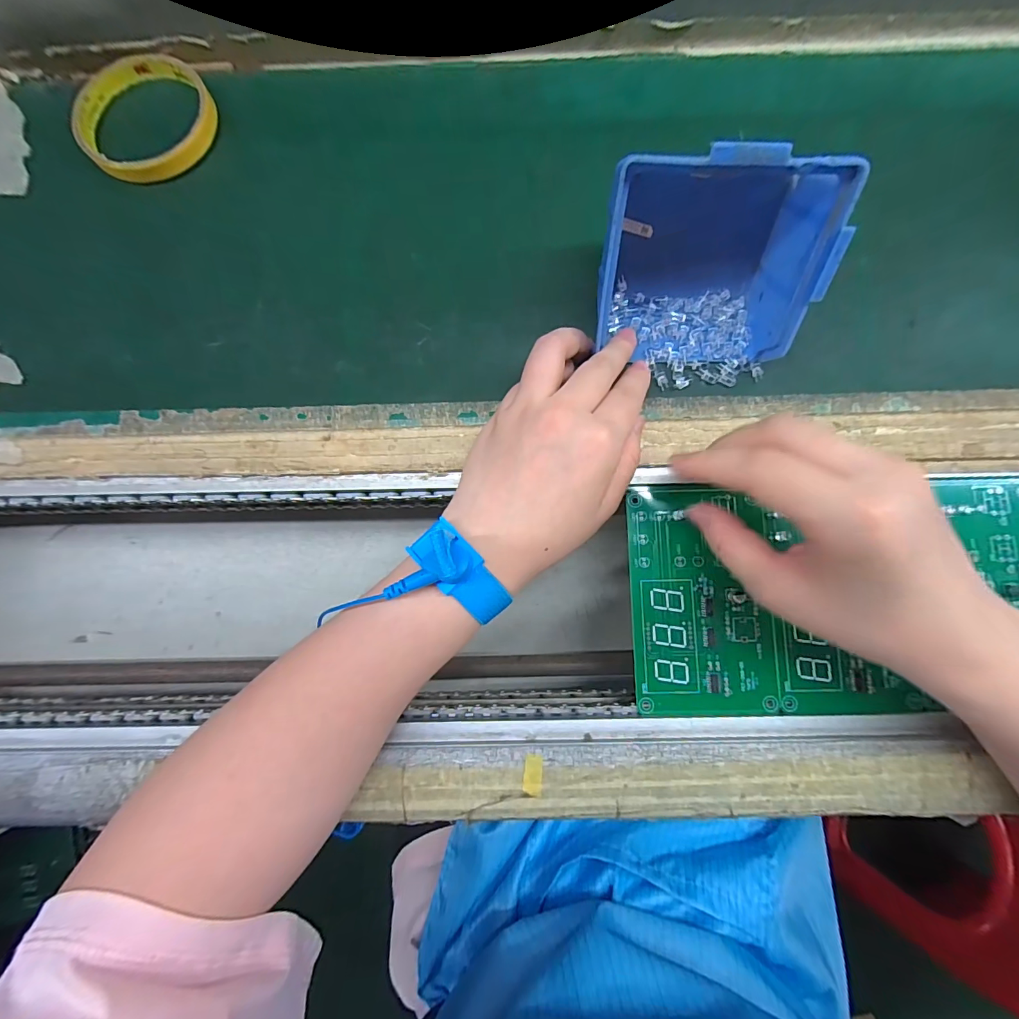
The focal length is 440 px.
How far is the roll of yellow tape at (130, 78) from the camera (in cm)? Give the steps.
Edges: (70, 119), (218, 119)
True size ~ 9.3 cm
Size in pixels = 218 - 70 = 148 px
Depth = focal length * true size / size in pixels = 440 * 9.3 / 148 = 27.6 cm
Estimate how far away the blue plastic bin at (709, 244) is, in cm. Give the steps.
Edges: (603, 250), (846, 250)
True size ~ 12.3 cm
Size in pixels = 846 - 603 = 243 px
Depth = focal length * true size / size in pixels = 440 * 12.3 / 243 = 22.3 cm
